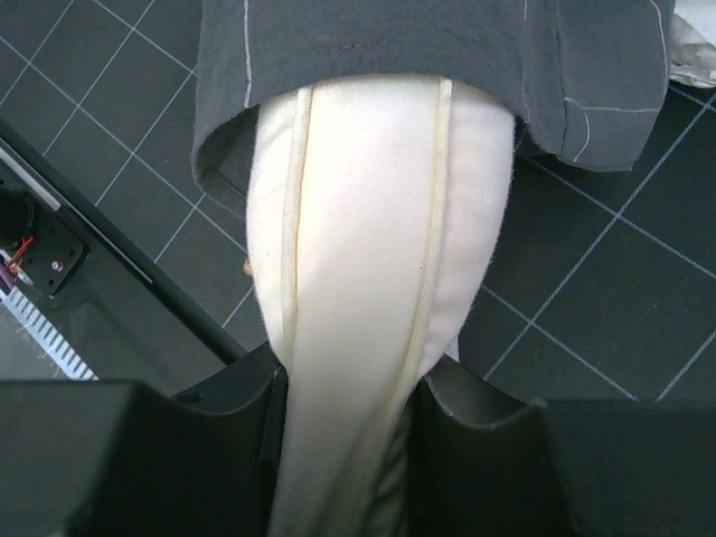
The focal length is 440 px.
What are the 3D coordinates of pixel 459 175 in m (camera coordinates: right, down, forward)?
(0.023, -0.022, 0.102)

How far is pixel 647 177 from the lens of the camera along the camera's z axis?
34.3cm

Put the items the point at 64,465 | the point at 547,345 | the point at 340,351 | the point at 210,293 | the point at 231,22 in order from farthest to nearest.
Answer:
the point at 210,293, the point at 547,345, the point at 231,22, the point at 340,351, the point at 64,465

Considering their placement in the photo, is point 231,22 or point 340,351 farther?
point 231,22

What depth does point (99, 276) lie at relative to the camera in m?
0.46

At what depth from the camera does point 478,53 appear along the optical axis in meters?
0.11

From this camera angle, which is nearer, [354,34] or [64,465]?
[64,465]

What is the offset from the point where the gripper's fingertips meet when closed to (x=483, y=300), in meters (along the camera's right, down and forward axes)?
(0.106, 0.009, 0.213)

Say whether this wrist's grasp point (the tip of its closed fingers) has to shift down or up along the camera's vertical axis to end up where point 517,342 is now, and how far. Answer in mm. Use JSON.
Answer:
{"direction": "down", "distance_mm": 42}

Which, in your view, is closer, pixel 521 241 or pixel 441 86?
pixel 441 86

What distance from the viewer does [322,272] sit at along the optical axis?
0.307 feet

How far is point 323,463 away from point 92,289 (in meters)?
0.46

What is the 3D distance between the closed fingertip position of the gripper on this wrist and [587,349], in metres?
0.27

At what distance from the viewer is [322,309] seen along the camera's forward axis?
3.66 inches

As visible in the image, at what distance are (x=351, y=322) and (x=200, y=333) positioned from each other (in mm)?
369

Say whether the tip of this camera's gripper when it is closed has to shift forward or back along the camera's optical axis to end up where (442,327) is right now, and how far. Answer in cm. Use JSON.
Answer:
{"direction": "back", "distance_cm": 5.3}

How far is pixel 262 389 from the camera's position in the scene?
78mm

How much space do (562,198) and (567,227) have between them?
0.081 feet

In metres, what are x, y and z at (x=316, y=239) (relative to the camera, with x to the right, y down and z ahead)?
(-0.009, -0.006, 0.095)

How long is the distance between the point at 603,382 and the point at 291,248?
12.82 inches

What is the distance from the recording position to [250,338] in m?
0.41

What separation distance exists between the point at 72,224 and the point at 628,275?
1.786 feet

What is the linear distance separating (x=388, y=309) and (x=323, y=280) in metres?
0.01

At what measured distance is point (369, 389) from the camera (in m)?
0.09

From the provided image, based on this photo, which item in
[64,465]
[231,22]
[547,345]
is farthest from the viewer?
[547,345]

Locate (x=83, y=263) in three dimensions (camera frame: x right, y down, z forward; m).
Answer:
(-0.297, -0.005, 0.467)

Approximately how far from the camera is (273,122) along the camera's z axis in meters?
0.10
